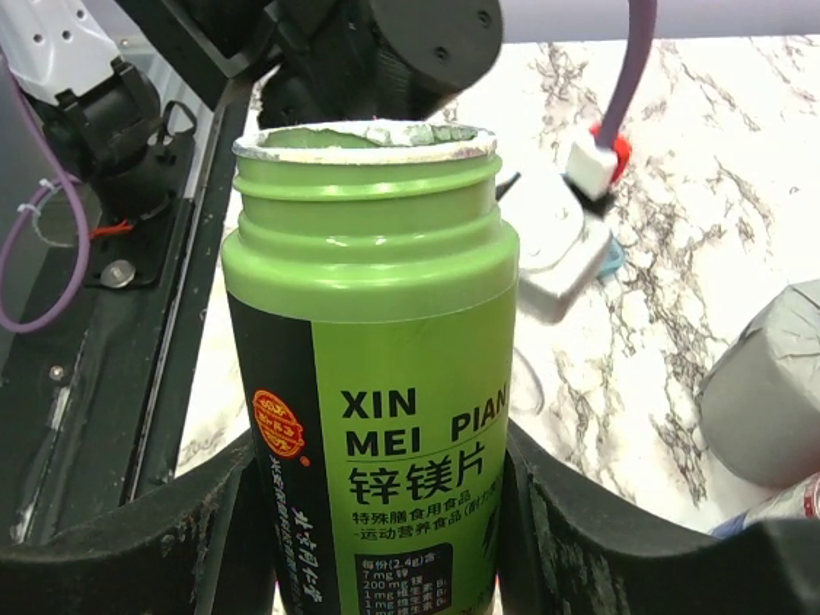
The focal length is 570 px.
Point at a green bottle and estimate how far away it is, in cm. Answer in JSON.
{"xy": [370, 258], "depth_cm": 7.5}
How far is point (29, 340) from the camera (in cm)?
47.9
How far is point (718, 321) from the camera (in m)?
0.474
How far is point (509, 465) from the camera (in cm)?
11.1
